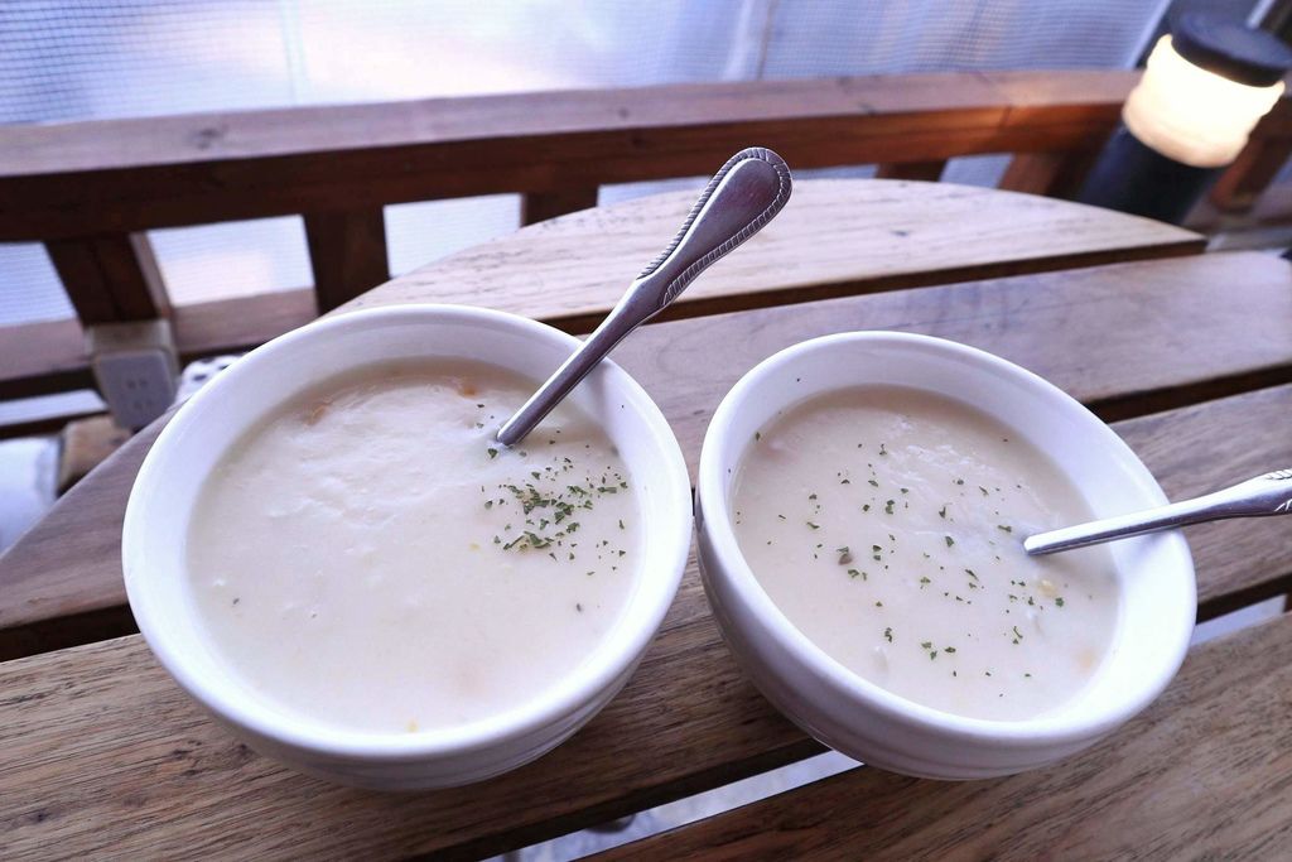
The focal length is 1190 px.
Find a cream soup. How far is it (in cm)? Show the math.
Location: (413, 547)
Edges: (192, 578), (637, 520)
Size in pixels = sqrt((637 - 192)^2 + (578 - 520)^2) = 449 px
Actual size: about 10.7 cm
Distance = focal length * actual size / size in pixels = 1190 * 10.7 / 449 = 28.4 cm
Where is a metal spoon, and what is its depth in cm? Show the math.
Location: (674, 269)
Edges: (502, 442), (779, 158)
Size in pixels = sqrt((779 - 502)^2 + (442 - 158)^2) = 397 px
Actual size: about 10.1 cm
Distance = focal length * actual size / size in pixels = 1190 * 10.1 / 397 = 30.3 cm
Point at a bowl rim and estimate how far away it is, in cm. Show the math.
Location: (443, 738)
Edges: (125, 587), (688, 548)
Size in pixels = sqrt((688 - 125)^2 + (587 - 548)^2) = 564 px
Actual size: about 11.7 cm
Distance = focal length * actual size / size in pixels = 1190 * 11.7 / 564 = 24.7 cm
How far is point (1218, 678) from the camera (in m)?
0.32
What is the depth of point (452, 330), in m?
0.32
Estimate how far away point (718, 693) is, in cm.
29.5
